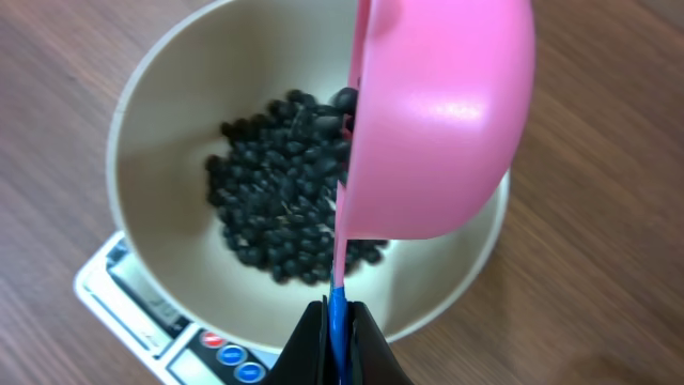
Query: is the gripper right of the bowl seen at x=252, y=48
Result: yes
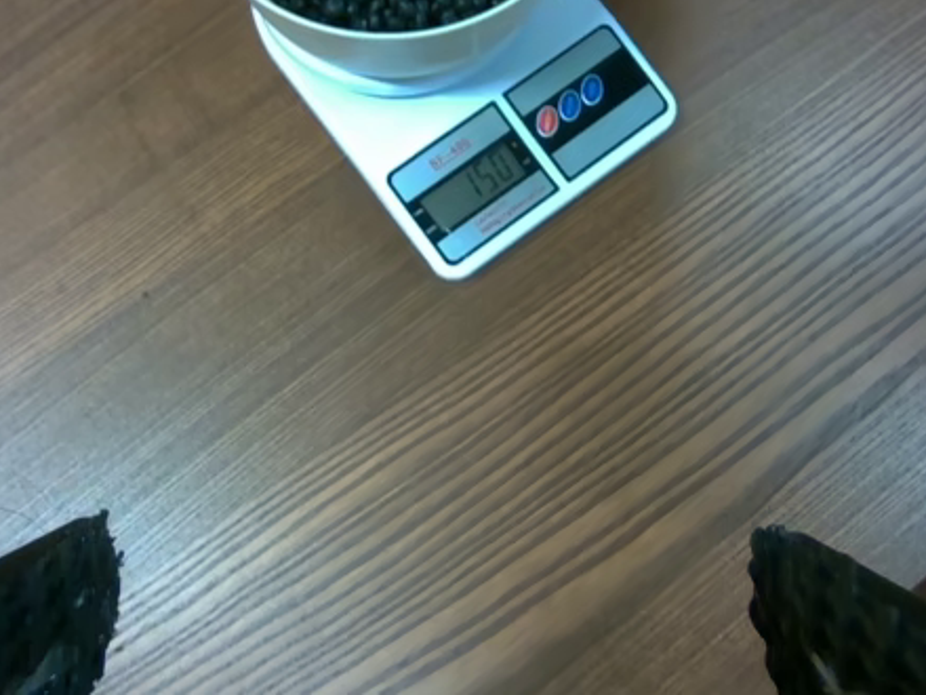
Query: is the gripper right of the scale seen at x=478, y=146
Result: no
